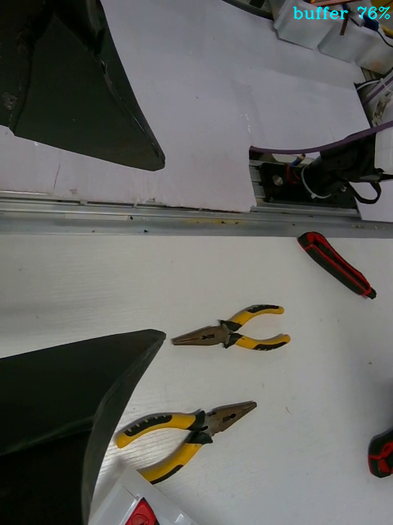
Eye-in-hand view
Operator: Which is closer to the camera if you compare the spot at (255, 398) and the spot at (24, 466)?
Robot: spot at (24, 466)
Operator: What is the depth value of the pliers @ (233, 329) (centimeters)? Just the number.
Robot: 39.7
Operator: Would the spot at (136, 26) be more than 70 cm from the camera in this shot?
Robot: no
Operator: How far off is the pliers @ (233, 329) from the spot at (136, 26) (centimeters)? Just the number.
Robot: 51.7
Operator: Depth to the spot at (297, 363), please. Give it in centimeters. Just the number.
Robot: 42.9
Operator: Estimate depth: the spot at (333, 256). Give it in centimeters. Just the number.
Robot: 50.4
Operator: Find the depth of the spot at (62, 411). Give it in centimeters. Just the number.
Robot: 7.1
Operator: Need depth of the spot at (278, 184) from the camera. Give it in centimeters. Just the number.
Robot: 52.2
